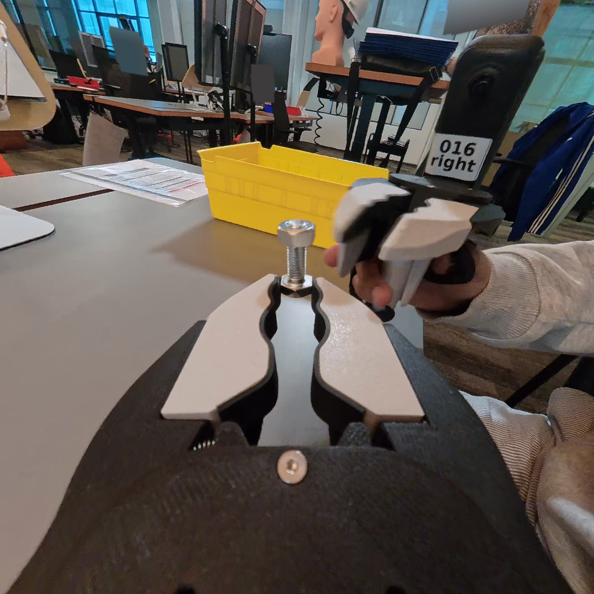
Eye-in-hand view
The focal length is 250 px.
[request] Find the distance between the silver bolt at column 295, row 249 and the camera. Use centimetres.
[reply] 11.7 centimetres
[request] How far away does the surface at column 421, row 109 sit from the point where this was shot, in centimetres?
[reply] 445.6 centimetres
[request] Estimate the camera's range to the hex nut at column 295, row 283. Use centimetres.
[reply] 12.9 centimetres
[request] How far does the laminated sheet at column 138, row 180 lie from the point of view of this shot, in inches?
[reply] 21.7 inches
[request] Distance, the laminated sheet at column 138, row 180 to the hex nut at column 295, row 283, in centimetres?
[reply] 60.5 centimetres
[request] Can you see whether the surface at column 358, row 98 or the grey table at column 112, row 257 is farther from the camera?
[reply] the surface at column 358, row 98
